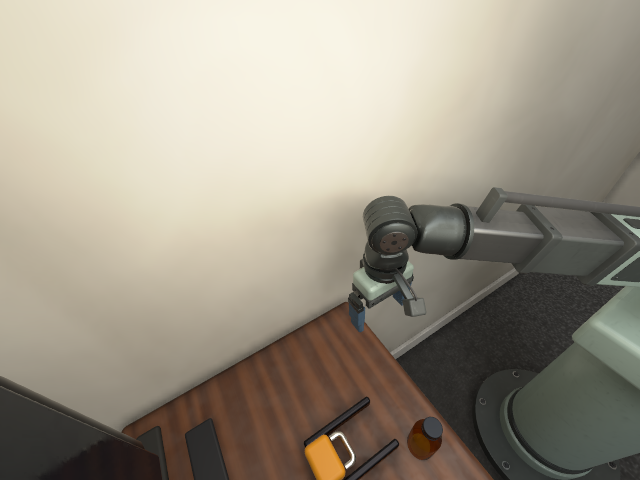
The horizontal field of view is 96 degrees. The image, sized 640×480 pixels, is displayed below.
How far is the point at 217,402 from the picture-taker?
2.185ft

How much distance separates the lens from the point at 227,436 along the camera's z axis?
61.6cm

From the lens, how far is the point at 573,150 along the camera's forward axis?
3.612ft

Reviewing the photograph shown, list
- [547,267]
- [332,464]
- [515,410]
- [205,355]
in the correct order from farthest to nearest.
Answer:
1. [515,410]
2. [205,355]
3. [332,464]
4. [547,267]

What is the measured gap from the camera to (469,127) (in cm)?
67.9

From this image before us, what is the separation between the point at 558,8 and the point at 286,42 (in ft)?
2.065

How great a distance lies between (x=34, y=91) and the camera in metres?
0.282

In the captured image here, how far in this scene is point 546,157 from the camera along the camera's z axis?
100.8cm

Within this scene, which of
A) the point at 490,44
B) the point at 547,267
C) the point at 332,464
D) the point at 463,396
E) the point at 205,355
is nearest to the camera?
the point at 547,267

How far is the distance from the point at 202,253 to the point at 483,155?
0.749 m

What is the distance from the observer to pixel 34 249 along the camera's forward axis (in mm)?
360

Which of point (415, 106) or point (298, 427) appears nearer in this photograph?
point (415, 106)

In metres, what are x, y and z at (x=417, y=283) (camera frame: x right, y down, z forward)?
(0.357, 0.159, 1.057)

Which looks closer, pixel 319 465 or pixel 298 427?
pixel 319 465

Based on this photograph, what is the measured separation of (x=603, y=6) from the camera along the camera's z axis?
0.679m

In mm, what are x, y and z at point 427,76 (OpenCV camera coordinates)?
(195, -297, 526)

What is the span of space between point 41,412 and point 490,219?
0.527 m

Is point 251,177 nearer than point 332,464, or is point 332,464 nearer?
point 251,177

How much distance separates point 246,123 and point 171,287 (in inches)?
12.00

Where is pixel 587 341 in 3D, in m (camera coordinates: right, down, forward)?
(0.565, 0.214, 0.611)

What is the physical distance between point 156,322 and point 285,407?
1.108 ft

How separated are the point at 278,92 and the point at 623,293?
0.818 m

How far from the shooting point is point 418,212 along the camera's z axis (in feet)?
1.344
